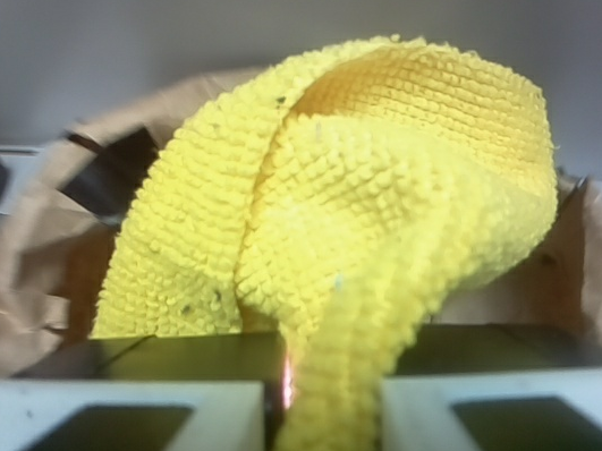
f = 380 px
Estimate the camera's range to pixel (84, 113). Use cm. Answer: Its depth is about 23.9 centimeters.
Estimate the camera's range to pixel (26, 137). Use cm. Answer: Its depth is about 27.3 centimeters.
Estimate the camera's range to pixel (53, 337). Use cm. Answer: Its depth is about 13.2 centimeters.
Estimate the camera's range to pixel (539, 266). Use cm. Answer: Its depth is about 19.6 centimeters.
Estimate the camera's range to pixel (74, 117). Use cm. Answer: Its depth is about 24.4 centimeters.
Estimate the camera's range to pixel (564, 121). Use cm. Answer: Its depth is about 19.4 centimeters.
